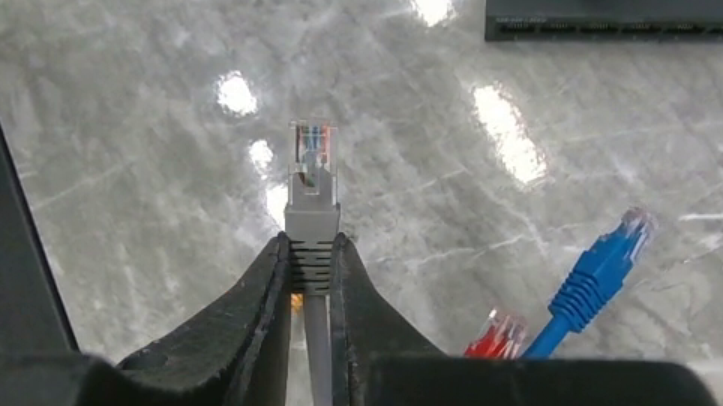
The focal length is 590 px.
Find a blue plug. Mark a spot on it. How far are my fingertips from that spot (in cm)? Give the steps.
Where the fingertips would meet: at (310, 252), depth ≈ 14.9 cm
Blue plug: at (599, 273), depth ≈ 20.9 cm
Ahead = object depth - fingertip depth = 20.9 - 14.9 = 6.0 cm
Right of the fingertips ≈ 10.0 cm
Down from the fingertips ≈ 1.5 cm
Total distance = sqrt(ahead^2 + right^2 + down^2) = sqrt(6.0^2 + 10.0^2 + 1.5^2) = 11.8 cm
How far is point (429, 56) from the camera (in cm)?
24.5
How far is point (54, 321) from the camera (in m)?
0.269
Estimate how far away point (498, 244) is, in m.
0.229
